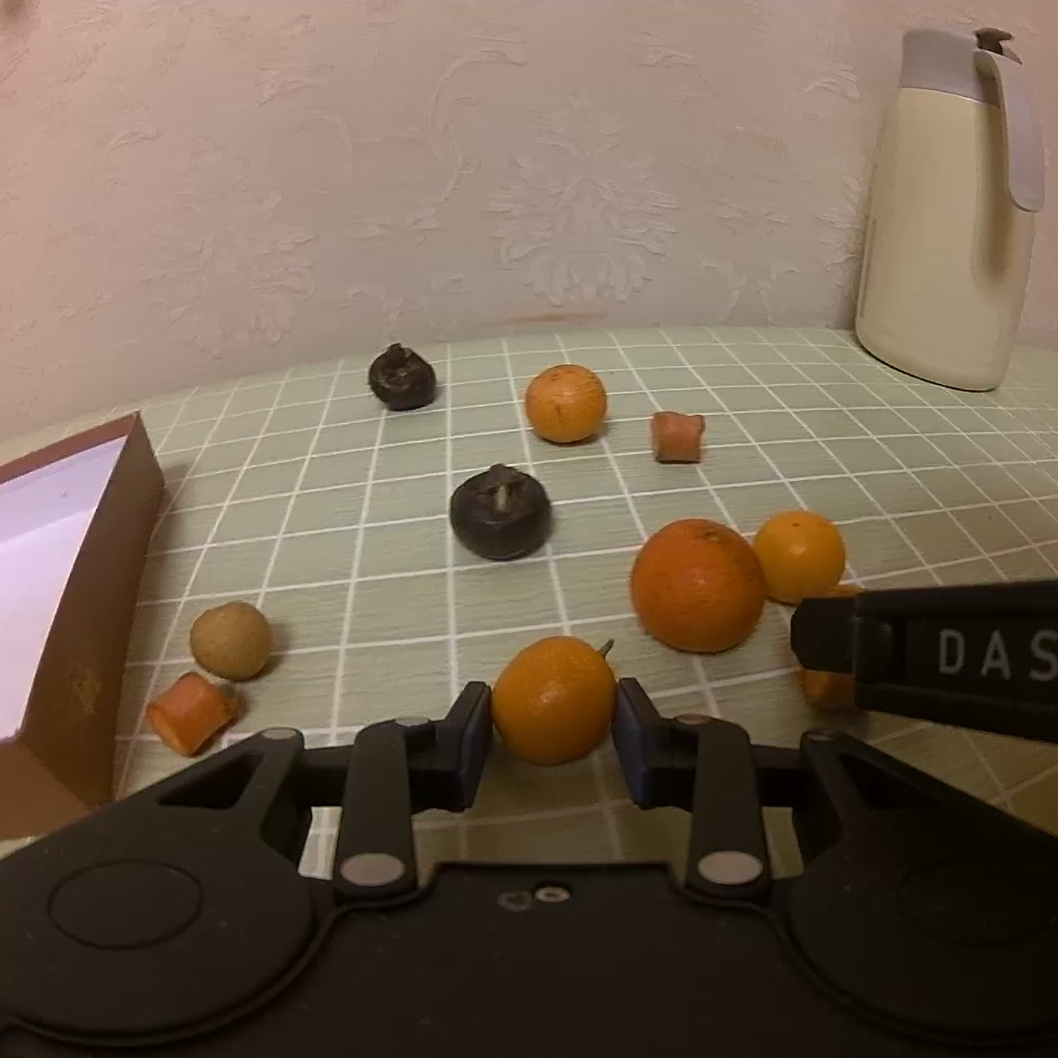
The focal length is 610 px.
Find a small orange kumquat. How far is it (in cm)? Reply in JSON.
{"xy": [553, 700], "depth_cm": 13.6}
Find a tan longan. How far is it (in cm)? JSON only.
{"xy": [231, 640], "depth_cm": 16.9}
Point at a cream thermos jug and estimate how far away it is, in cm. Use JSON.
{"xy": [950, 219], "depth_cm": 29.2}
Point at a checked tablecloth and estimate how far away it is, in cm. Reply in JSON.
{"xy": [894, 488], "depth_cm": 26.1}
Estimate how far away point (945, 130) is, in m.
0.260
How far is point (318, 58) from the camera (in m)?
0.283
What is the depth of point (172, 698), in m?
0.153
